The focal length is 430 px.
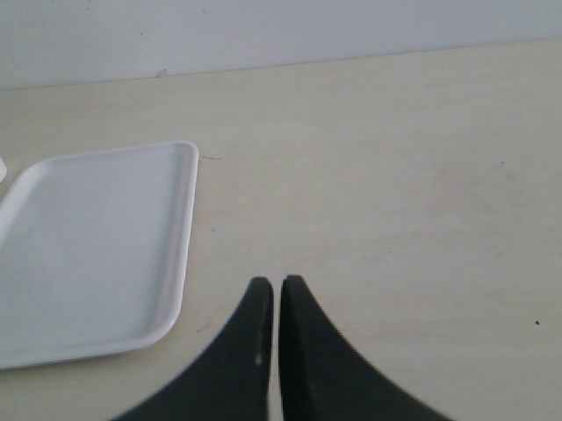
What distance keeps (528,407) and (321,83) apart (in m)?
0.455

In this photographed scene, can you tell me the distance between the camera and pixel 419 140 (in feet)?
1.513

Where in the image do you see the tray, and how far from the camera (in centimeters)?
(89,246), 38.6 centimeters

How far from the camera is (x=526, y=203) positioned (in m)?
0.369

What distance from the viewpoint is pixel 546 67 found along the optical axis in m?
0.562

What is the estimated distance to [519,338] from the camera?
0.274 meters

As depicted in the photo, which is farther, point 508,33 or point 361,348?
point 508,33

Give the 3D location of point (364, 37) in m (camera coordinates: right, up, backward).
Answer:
(0.124, 0.226, -0.635)

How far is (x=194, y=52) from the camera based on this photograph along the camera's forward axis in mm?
652

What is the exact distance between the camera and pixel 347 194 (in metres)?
0.404

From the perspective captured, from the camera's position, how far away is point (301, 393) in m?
0.068

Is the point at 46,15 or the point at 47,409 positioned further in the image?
the point at 46,15

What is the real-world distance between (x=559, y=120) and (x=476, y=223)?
0.653ft

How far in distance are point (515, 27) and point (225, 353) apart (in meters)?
0.699

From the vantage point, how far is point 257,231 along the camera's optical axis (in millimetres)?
378

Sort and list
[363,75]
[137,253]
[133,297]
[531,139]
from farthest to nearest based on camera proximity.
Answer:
[363,75] > [531,139] > [137,253] > [133,297]

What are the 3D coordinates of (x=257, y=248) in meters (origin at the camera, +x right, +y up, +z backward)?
(-0.018, -0.047, -0.361)

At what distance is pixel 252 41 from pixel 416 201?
0.380m
